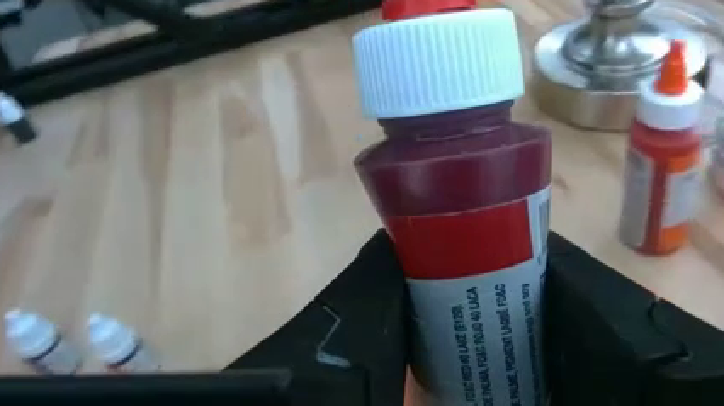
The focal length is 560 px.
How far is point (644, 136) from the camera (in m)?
0.262
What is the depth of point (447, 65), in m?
0.080
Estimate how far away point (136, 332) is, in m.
0.315
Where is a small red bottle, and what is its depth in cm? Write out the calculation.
Pixel: (661, 179)
Edge pixels: (629, 144), (698, 151)
Span in pixels = sqrt((698 - 629)**2 + (151 - 144)**2) = 69 px
Physical span ~ 3.1 cm
Depth = focal length * physical span / span in pixels = 560 * 3.1 / 69 = 25.2 cm
